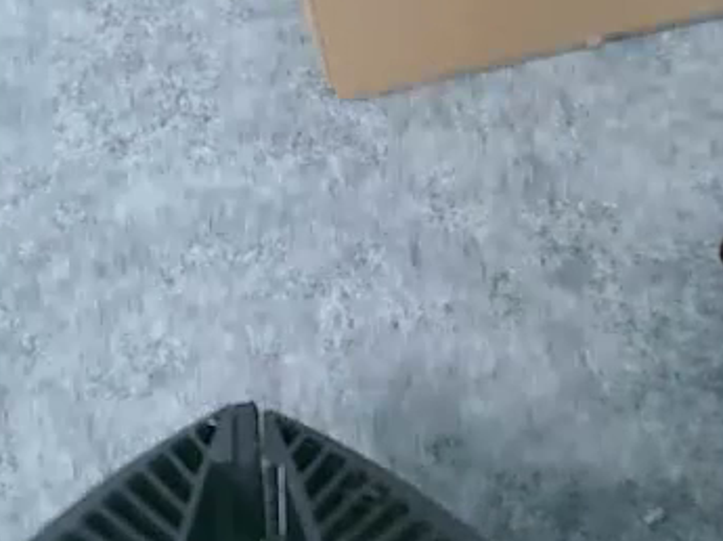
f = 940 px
- Range to the spot at pixel (317, 472)?
- I'd say 4.5 inches.
- Can you estimate how far the spot at pixel (22, 317) is from the spot at pixel (248, 202)?
- Approximately 2.3 inches.
- So how far away from us is the spot at pixel (380, 521) in this picture?
- About 4.2 inches.
- How far from the camera would you say the spot at pixel (248, 202) is?
- About 8.9 inches.
- I want to know how far the spot at pixel (380, 521) is from the spot at pixel (317, 472).
- About 0.5 inches, straight-line.
- Guess how far the spot at pixel (592, 495) is from the lens.
- Somewhere near 7.1 inches.
- The spot at pixel (592, 495) from the spot at pixel (671, 466), distance?
- I get 0.6 inches.
